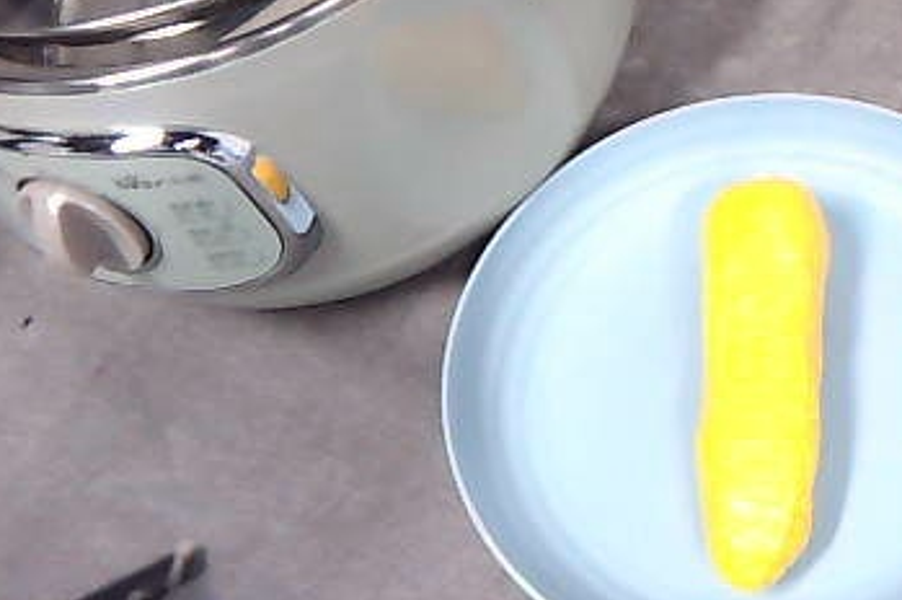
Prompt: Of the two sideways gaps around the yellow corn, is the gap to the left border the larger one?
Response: yes

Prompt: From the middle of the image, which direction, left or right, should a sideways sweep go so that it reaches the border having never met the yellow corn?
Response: left

